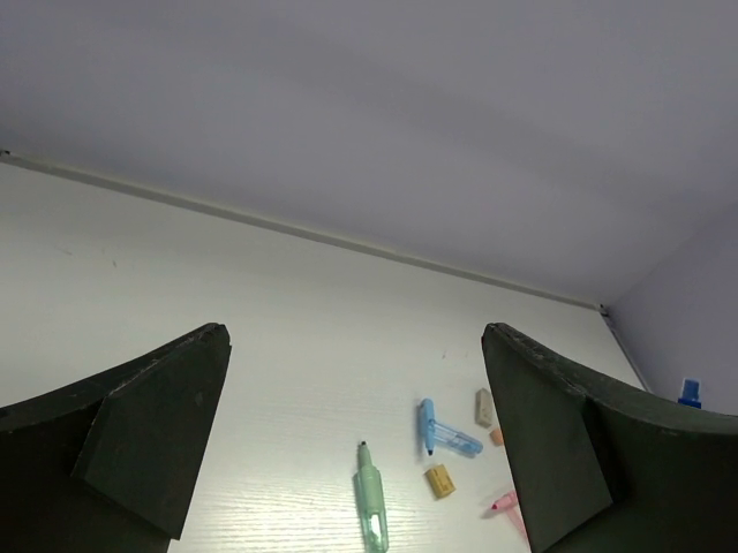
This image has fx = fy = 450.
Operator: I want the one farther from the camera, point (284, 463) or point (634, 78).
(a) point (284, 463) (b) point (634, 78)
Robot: b
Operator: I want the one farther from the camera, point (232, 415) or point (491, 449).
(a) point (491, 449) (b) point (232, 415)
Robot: a
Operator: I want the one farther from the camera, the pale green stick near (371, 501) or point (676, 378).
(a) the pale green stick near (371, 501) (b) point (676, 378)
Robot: b
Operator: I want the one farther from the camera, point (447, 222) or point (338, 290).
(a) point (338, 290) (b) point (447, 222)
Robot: b
